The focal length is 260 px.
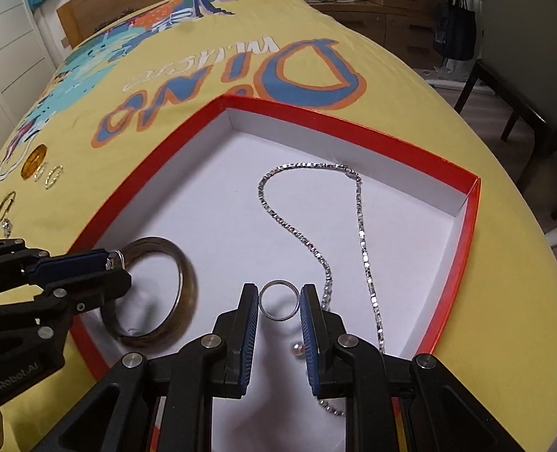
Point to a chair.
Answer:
(533,35)

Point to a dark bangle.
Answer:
[185, 278]

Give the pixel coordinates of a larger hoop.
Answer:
(6, 205)

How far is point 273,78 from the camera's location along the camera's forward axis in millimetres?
266

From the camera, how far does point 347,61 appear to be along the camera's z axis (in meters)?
0.291

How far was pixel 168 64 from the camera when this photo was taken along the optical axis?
391mm

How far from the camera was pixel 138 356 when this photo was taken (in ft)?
0.214

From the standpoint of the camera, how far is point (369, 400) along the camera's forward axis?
0.163 feet

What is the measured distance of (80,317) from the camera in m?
0.127

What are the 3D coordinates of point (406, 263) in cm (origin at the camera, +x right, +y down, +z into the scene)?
(7.5, 2.2, 13.7)

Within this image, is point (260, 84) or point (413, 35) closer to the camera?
point (260, 84)

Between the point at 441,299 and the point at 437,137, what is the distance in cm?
17.3

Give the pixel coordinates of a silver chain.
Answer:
(361,223)

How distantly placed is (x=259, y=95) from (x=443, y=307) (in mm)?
246

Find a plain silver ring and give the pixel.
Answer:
[277,299]

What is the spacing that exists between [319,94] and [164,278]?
0.221m

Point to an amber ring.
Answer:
[33,168]

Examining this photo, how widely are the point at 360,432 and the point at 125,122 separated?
37.1cm

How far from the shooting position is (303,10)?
0.583 meters

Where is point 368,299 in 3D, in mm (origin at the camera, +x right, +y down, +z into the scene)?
(49, 40, 132)

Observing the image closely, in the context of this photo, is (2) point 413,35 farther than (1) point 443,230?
Yes

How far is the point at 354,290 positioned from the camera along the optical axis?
13.6cm

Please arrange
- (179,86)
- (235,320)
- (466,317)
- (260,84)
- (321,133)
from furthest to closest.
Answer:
(179,86) → (260,84) → (321,133) → (466,317) → (235,320)
